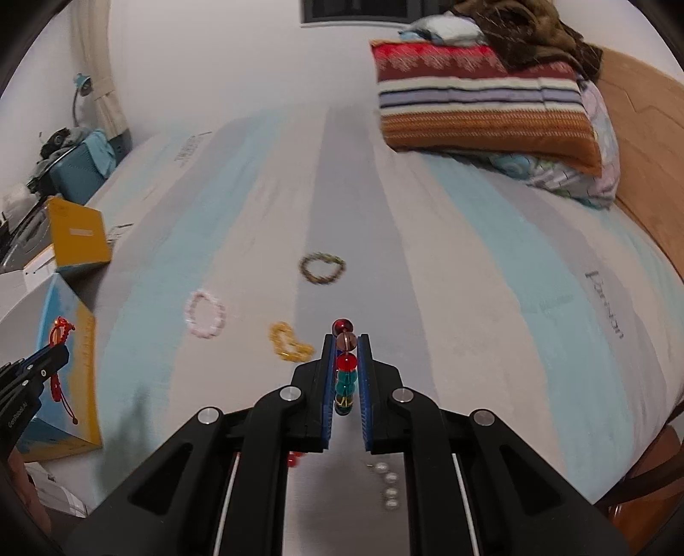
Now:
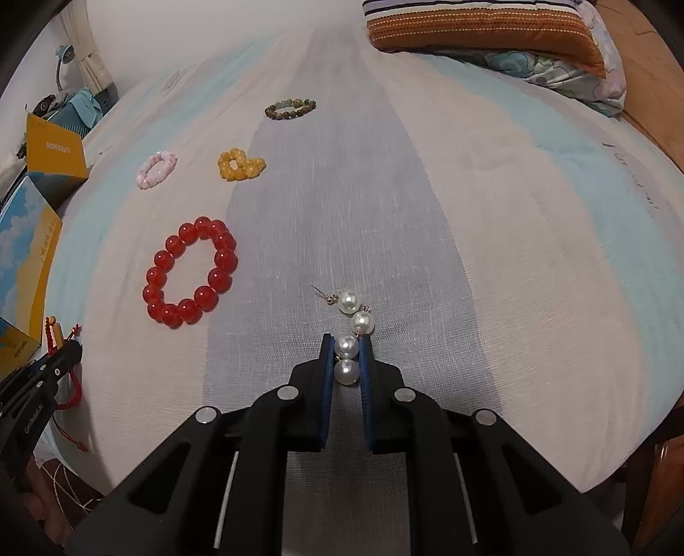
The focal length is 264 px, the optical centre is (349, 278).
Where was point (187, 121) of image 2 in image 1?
[216, 239]
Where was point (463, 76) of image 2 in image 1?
[468, 197]
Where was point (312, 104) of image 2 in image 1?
[341, 263]
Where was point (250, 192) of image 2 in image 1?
hidden
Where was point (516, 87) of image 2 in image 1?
[514, 204]
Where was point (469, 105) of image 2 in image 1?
[472, 260]
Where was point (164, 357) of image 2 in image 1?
hidden
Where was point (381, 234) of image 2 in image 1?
hidden
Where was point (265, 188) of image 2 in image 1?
hidden
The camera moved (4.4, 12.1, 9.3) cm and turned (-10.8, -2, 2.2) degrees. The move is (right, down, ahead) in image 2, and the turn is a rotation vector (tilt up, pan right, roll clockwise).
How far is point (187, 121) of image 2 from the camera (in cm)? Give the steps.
Same point in image 1: (216, 239)
Lens distortion: too large to triangulate
Depth ≈ 31.9 cm
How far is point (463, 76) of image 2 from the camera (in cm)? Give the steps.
Same point in image 1: (468, 197)
Lens distortion: too large to triangulate
Depth ≈ 37.0 cm
